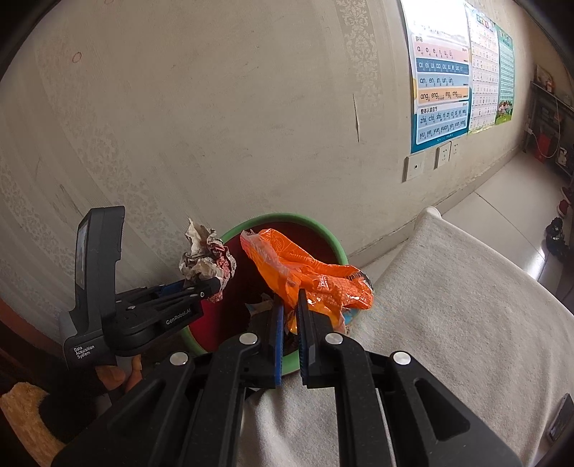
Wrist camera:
Estimate depth: the white cover at pixel (x=448, y=305). Give it in mm. Roughly is fine. 218
Estimate depth: the ball at pixel (x=206, y=256). Give it in mm. Roughly is fine. 250
Estimate depth: the orange snack wrapper at pixel (x=305, y=274). Give it in mm. Roughly is fine. 131
Estimate depth: pixel (x=285, y=111). Give it in mm. Roughly is fine. 346
Estimate depth: pixel (x=461, y=183). Give it in mm. Roughly is fine. 777
Estimate depth: pixel (x=363, y=97). Give it in mm. Roughly is fine. 374
Find the depth of pixel (x=133, y=303). Give it in mm. Roughly is fine. 165
